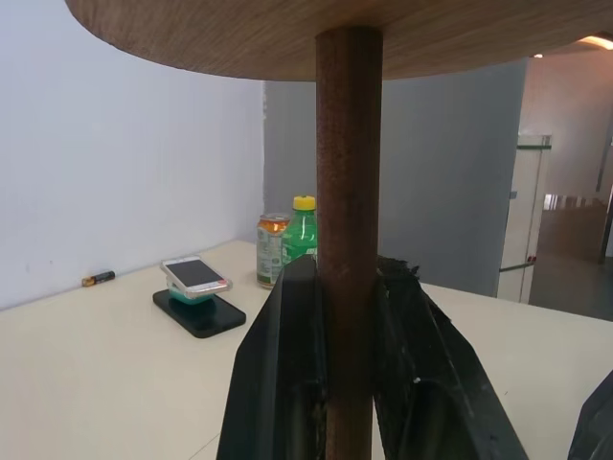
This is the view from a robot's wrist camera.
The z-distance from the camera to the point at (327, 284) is 78 millimeters.
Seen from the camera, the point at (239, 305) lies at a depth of 502 millimeters.
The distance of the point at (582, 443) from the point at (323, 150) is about 167 millimeters.
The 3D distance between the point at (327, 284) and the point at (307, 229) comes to 386 millimeters.
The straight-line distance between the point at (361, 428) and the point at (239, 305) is 434 millimeters.
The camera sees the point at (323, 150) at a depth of 77 millimeters.
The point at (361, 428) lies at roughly 83 millimeters from the camera.
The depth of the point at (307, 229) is 464 millimeters.
